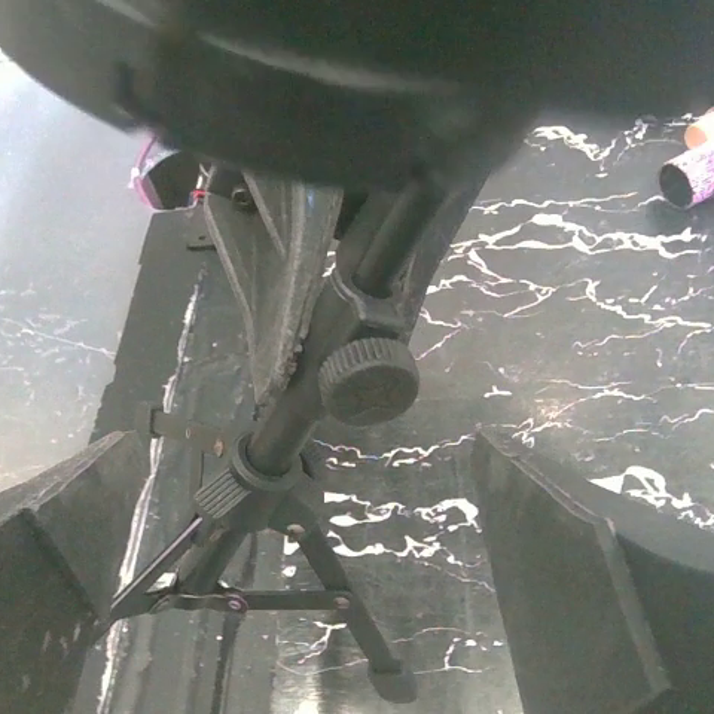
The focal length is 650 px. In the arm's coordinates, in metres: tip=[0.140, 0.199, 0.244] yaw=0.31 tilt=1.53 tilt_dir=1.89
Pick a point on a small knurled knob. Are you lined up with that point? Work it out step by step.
Small knurled knob: at (366, 375)
Going straight down, the gripper lands at: (391, 670)
Error right in the image ≈ 0.016 m (as if seen from straight overhead; perspective puts the point's pixel left of the landing spot)
Error up in the image ≈ 0.007 m
Image right, in the arm's axes = (cos(yaw), sin(yaw)) = (cos(0.31), sin(0.31)) = (0.952, 0.305)
Image up, in the arm's axes = (-sin(yaw), cos(yaw)) = (-0.305, 0.952)
Move = error right × image right + error up × image up = 0.016 × (0.952, 0.305) + 0.007 × (-0.305, 0.952) = (0.013, 0.012) m
New position = tip + move = (0.140, 0.199) + (0.013, 0.012) = (0.153, 0.211) m
Distance to move = √(0.013² + 0.012²) = 0.018 m
Lined up (within 0.02 m)? 0.018 < 0.02, so yes
